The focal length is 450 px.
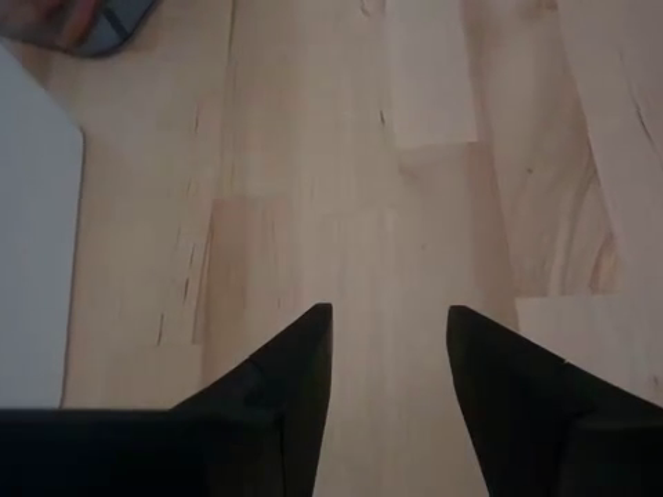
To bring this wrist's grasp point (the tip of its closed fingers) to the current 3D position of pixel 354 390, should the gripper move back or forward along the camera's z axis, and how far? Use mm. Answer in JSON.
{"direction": "forward", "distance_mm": 77}

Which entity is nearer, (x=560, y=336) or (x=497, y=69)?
(x=560, y=336)

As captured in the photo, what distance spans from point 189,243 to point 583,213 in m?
0.185

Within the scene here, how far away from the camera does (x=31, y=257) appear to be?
19.9 centimetres

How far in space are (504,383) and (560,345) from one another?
12.4 centimetres

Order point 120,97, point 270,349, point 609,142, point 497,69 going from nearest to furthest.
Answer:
1. point 270,349
2. point 609,142
3. point 497,69
4. point 120,97

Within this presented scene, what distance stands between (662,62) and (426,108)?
0.120m

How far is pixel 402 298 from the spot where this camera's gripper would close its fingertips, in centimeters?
8.8

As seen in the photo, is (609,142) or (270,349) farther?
(609,142)

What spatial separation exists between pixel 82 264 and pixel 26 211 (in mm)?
38

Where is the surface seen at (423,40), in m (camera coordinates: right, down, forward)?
(0.050, -0.114, 0.243)

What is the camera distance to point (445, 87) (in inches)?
9.05

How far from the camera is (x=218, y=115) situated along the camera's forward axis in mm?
247

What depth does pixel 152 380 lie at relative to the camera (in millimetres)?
202

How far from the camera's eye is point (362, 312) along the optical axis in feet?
0.644

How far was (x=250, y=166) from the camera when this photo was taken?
0.232m

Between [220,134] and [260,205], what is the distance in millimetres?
50

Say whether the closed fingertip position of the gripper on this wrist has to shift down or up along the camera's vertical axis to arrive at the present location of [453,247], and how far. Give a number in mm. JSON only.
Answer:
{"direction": "up", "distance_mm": 20}

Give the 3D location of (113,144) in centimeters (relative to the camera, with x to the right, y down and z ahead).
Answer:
(-11.9, -5.7, 25.2)

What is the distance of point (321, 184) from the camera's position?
22.2 cm

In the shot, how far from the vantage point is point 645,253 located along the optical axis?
18.4cm

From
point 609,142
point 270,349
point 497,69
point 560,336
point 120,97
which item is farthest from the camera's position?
point 120,97

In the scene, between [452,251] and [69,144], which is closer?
[452,251]

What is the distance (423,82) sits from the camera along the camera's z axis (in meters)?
0.233

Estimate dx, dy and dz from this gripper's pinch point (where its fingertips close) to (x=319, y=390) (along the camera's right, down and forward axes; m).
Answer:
(-0.018, 0.007, -0.023)

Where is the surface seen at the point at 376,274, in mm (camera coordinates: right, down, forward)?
(20, 12, 201)

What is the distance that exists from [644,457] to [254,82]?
0.814 ft
